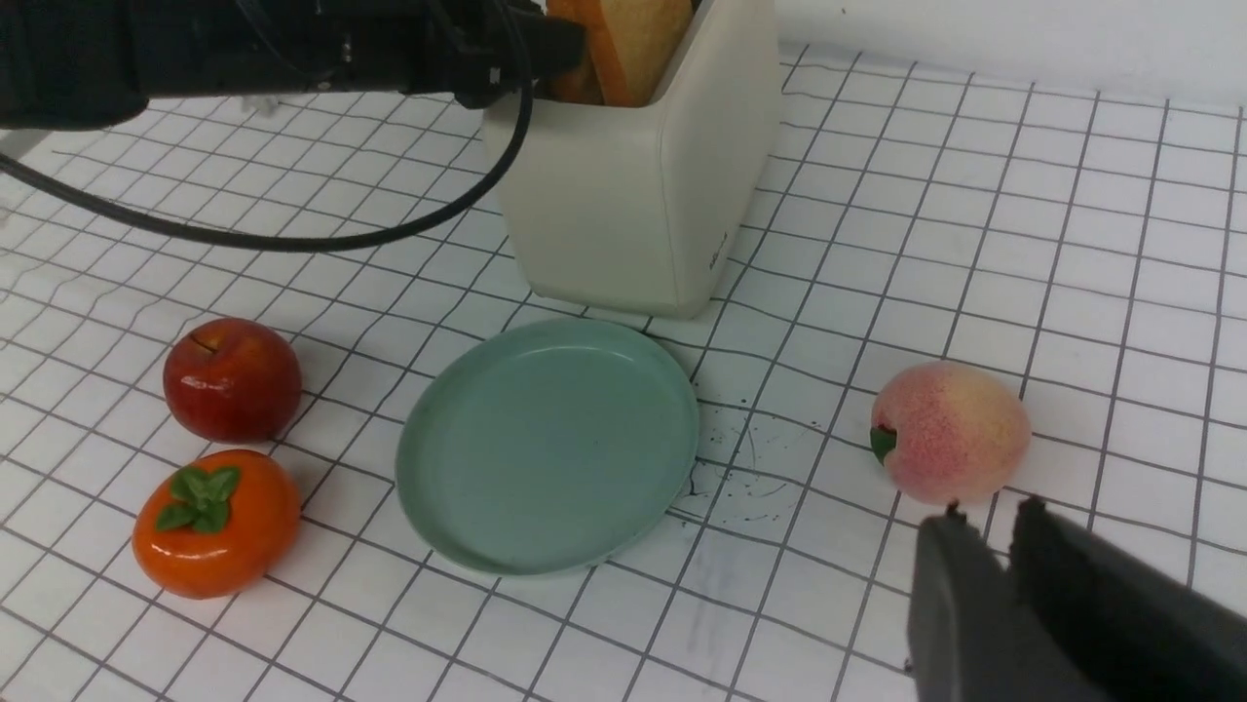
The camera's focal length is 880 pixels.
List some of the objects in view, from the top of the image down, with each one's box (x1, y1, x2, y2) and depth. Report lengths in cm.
1. white bin: [482, 0, 781, 317], 51.1 cm
2. red apple: [163, 318, 302, 444], 54.5 cm
3. green plate: [396, 319, 699, 575], 55.0 cm
4. pink peach: [871, 361, 1031, 505], 44.3 cm
5. orange persimmon: [132, 449, 301, 600], 48.6 cm

